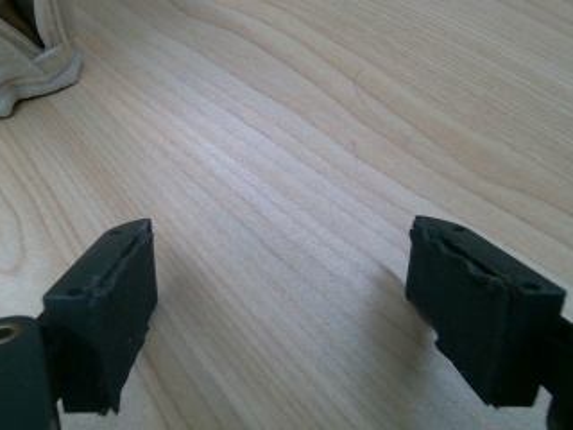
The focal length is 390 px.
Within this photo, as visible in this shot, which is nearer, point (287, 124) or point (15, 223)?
point (15, 223)

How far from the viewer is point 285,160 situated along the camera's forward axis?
13.0 centimetres

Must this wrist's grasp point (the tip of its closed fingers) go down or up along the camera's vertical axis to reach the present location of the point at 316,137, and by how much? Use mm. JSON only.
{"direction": "up", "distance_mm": 35}

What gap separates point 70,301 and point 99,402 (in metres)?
0.02

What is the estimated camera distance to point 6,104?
0.411ft

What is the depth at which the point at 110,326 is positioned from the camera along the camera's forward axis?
6.3cm

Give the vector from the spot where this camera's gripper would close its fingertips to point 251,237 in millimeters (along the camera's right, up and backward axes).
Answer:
(-8, 2, -2)

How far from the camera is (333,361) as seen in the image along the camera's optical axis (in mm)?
99

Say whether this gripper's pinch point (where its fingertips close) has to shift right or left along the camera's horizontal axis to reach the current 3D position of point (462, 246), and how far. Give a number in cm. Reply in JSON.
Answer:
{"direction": "right", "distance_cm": 3.6}

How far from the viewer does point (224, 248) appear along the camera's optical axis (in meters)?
0.11

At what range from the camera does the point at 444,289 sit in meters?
0.08

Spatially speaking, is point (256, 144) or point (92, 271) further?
point (256, 144)

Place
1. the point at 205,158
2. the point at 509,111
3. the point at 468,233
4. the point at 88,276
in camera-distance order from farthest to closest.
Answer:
the point at 509,111 > the point at 205,158 > the point at 468,233 > the point at 88,276

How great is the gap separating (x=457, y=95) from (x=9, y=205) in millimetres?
160

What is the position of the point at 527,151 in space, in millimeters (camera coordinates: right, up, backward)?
(82, 22, -141)

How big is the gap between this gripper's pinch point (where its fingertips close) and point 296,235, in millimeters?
6

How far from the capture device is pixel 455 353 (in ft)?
0.26

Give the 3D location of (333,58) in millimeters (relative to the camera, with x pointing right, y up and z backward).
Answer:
(19, 63, -158)

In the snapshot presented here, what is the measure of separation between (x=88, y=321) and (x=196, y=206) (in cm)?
6.3

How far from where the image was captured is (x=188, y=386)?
0.303 ft

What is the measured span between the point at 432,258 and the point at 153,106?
10.7cm

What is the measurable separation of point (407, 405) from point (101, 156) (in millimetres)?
115

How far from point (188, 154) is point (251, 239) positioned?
38mm

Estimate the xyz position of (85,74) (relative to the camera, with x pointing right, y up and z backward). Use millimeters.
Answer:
(-78, 54, -143)

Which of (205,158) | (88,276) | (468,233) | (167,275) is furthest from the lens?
(205,158)

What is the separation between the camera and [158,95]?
0.14 meters

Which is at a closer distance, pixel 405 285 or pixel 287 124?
pixel 405 285
